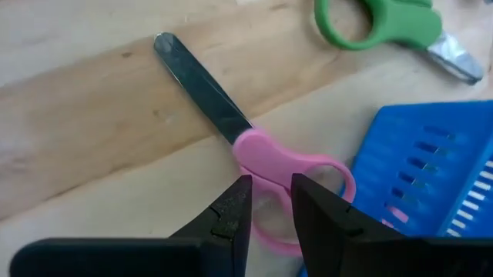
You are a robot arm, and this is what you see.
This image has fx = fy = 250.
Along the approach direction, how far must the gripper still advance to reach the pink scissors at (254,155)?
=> approx. 0.6 cm
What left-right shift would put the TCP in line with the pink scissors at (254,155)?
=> left: 0.7 cm
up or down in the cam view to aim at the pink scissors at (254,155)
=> up
